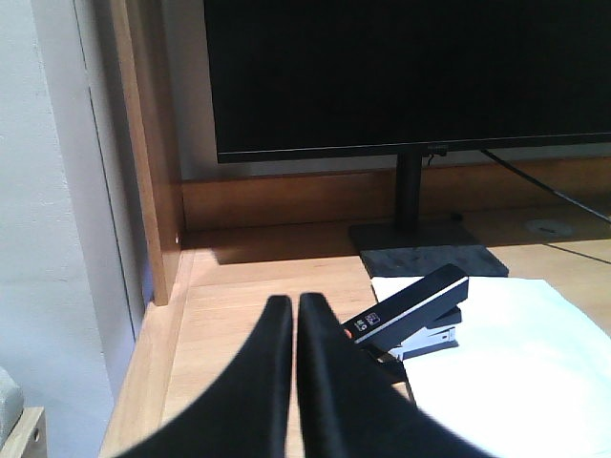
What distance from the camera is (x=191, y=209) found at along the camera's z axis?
29.80 inches

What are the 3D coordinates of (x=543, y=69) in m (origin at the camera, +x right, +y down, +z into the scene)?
(0.298, -0.164, 0.556)

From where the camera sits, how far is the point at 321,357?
0.086 meters

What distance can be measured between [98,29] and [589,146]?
2.565 ft

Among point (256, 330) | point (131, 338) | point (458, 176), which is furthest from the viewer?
point (458, 176)

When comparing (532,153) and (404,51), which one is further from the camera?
(532,153)

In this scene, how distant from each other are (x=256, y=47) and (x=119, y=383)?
0.466 metres

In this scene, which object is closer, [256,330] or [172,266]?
[256,330]

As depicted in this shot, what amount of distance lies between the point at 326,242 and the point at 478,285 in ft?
0.739

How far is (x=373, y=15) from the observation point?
525 mm

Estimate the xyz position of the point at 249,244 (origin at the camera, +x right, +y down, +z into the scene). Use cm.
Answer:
(-6.2, 5.5, 71.5)

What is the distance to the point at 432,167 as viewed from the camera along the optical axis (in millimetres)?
773

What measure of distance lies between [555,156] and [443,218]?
0.223 m

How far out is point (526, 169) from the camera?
791 millimetres

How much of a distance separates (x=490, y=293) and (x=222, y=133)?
36.7 cm

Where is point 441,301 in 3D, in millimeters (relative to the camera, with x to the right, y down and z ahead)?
(137, 84, 427)

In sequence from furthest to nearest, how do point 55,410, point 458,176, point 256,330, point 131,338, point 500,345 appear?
1. point 458,176
2. point 131,338
3. point 55,410
4. point 500,345
5. point 256,330

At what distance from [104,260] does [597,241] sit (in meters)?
0.681

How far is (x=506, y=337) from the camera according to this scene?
47.8cm

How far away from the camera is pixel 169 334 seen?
51.2 cm

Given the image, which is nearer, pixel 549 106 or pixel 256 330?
pixel 256 330

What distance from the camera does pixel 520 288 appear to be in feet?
1.849

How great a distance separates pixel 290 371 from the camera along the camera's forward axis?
0.089 m
